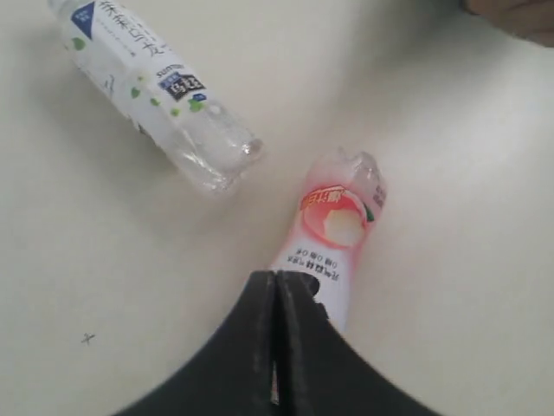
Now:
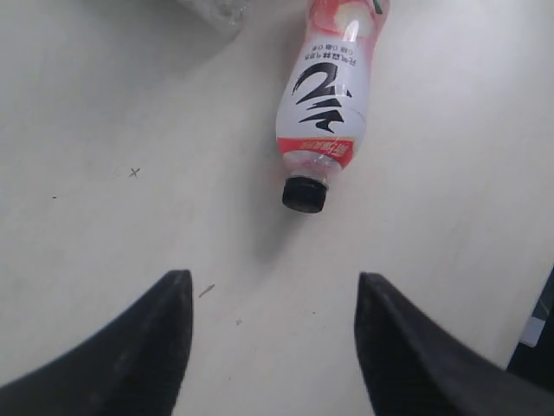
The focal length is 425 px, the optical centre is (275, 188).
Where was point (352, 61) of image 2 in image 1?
[335, 276]
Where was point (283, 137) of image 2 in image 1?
hidden
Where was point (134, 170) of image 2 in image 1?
[88, 335]
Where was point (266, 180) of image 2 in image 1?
hidden
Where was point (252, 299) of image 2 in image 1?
out of view
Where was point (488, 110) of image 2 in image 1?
[465, 318]
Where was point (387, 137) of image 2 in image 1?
[359, 333]
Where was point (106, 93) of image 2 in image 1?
[79, 243]
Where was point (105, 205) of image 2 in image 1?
[47, 374]
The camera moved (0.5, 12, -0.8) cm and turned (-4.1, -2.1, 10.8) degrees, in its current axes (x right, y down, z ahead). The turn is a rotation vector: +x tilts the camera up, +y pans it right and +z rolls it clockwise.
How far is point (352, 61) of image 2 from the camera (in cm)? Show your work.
Same point in image 1: (335, 276)
Lens distortion: small
With the camera's turn undone = (335, 276) rotated by (4.1, 2.1, -10.8) degrees = (363, 231)
Shift in y = 231 − 61 = 170 px
Pixels from centre = 231 − 188 = 43 px
Depth = (focal length × move down − pixels from centre × move ahead) / shift = (425 × 12 − 43 × (-0.8)) / 170 = (5100 − (-34.4)) / 170 = 5134.4 / 170 = 30.2 cm
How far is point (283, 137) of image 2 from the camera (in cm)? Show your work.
Same point in image 1: hidden, so can't triangulate
Depth by eye ≈ 30.2 cm
